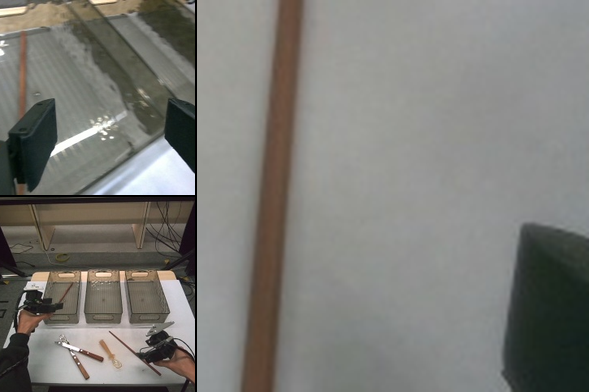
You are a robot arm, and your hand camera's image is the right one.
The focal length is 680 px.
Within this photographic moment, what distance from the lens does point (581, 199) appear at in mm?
167

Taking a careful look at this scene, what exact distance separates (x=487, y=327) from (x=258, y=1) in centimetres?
9.8

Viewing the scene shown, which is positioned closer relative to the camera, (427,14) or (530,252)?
(530,252)

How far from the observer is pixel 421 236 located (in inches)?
6.30

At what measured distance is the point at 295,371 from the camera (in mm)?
148

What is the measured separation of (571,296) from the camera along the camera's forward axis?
0.089 metres

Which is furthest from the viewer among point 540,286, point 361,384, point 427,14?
point 427,14

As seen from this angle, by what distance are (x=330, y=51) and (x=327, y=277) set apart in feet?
0.188

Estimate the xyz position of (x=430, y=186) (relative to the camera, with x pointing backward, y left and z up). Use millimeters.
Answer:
(-164, -8, 2)

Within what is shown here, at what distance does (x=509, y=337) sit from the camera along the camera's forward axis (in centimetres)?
10.3

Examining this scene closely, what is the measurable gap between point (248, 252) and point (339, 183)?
0.088 feet

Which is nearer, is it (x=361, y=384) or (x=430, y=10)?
(x=361, y=384)

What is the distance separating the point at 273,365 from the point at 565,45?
0.341ft

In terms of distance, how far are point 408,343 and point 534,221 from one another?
0.040 m

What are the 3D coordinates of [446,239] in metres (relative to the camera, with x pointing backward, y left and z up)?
(-0.161, -0.011, -0.010)

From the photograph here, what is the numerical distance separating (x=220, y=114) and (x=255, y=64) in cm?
1.6

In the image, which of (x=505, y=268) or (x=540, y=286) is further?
(x=505, y=268)

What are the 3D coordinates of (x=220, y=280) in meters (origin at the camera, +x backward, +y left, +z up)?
(-0.152, 0.039, -0.019)

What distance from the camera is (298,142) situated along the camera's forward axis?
16.4cm

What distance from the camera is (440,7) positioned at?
0.179 meters

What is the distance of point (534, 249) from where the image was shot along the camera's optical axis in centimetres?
9.7

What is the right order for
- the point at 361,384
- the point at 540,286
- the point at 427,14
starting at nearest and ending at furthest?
the point at 540,286 < the point at 361,384 < the point at 427,14

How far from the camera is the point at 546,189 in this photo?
0.167 metres
